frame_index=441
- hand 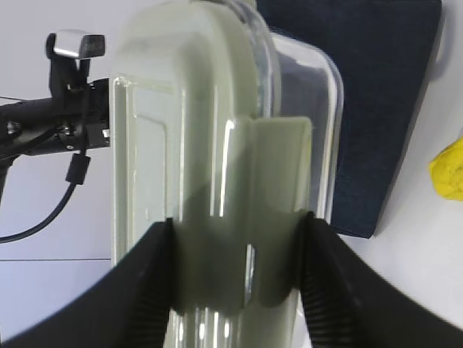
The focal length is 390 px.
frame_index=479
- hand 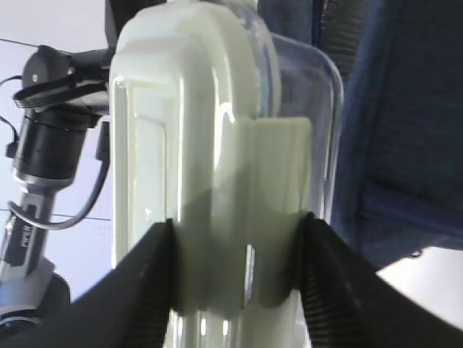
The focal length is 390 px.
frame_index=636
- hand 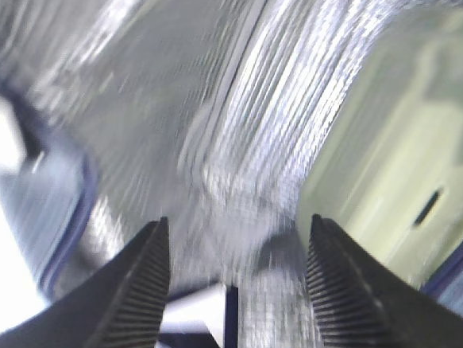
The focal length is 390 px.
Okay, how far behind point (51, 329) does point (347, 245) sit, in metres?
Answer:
Point (347, 245) is farther by 0.030 meters.
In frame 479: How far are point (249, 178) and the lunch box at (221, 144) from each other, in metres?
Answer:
About 0.011 meters apart.
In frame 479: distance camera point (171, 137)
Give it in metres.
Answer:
Looks like 0.108 meters.
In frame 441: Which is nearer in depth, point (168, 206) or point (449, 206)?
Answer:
Point (168, 206) sits closer.
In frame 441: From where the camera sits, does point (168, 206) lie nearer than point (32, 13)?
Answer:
yes
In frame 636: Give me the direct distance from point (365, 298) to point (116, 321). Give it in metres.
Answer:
Estimated: 0.047 meters.
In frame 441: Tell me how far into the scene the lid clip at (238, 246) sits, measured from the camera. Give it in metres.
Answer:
I'd estimate 0.100 meters.
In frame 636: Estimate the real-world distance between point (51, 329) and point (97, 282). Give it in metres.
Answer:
Estimated: 0.018 meters.
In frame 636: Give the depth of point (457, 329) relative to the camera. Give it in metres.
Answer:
It's roughly 0.065 meters from the lens.
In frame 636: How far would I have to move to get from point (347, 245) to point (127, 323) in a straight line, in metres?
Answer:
0.054 meters
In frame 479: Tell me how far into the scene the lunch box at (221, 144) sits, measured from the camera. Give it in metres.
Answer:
Roughly 0.097 meters from the viewpoint.
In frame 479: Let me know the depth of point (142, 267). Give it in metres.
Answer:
I'd estimate 0.088 meters.
